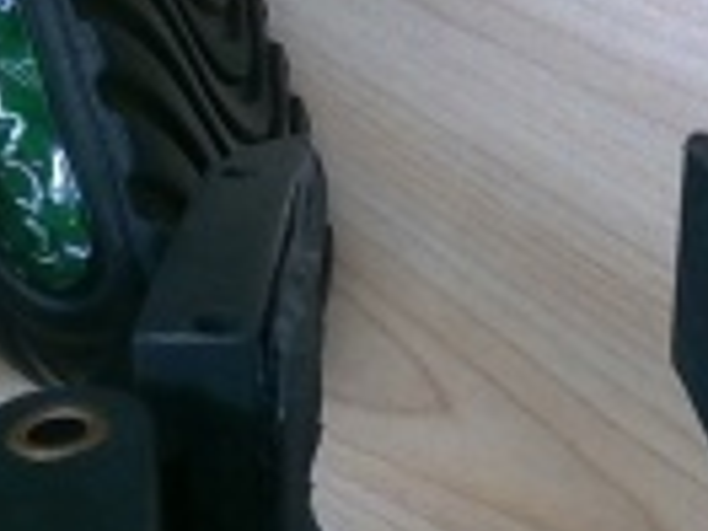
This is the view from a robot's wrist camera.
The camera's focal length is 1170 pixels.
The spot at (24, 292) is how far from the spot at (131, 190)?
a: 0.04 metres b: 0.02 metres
b
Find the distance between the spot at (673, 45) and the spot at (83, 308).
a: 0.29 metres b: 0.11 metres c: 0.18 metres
b
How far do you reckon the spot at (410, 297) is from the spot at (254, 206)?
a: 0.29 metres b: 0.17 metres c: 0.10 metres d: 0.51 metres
c
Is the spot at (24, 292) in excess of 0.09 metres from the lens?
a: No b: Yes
b
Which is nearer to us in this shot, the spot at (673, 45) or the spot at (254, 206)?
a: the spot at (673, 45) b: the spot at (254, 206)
b
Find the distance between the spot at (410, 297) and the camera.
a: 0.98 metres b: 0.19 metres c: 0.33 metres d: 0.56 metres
b
